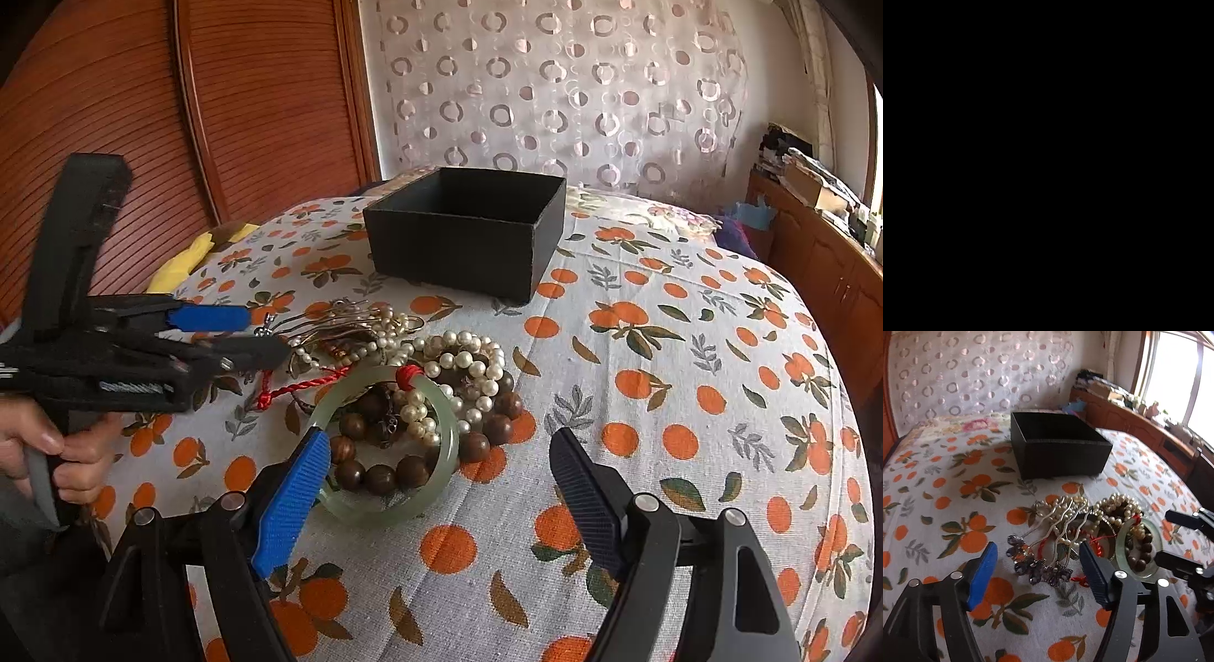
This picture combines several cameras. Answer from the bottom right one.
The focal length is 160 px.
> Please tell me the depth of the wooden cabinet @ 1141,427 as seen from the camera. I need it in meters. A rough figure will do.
around 1.18 meters
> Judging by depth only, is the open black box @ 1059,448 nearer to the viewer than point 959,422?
yes
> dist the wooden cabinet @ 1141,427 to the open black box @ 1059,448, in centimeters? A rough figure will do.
around 144 centimeters
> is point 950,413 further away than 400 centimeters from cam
no
